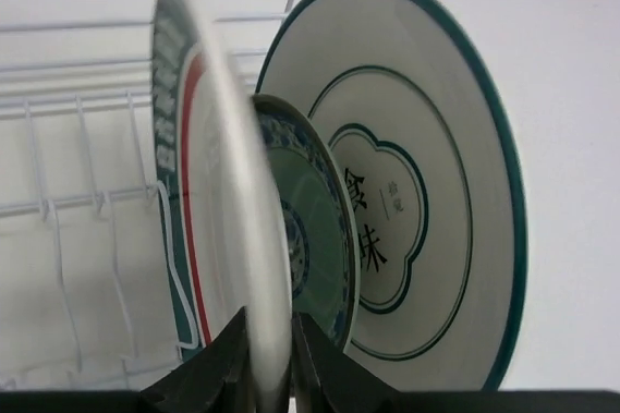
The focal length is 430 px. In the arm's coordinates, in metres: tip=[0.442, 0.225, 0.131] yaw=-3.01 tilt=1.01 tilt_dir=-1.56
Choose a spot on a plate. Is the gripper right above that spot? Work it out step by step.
Plate: pixel (398, 96)
Spot straight below the gripper: (271, 322)
Offset right in the picture ~ 0.047 m
Offset up in the picture ~ 0.083 m
Picture right, in the arm's axes = (cos(yaw), sin(yaw)) = (cos(-3.01), sin(-3.01)) = (-0.991, -0.131)
Picture up, in the arm's axes = (-sin(yaw), cos(yaw)) = (0.131, -0.991)
Move = offset right * picture right + offset up * picture up = 0.047 * (-0.991, -0.131) + 0.083 * (0.131, -0.991) = (-0.036, -0.088) m
Target = tip + move = (0.442, 0.225) + (-0.036, -0.088) = (0.406, 0.137) m
Length of the move = sqrt((-0.036)**2 + (-0.088)**2) = 0.095 m
Lined up (within 0.02 m)? 0.095 >= 0.02, so no
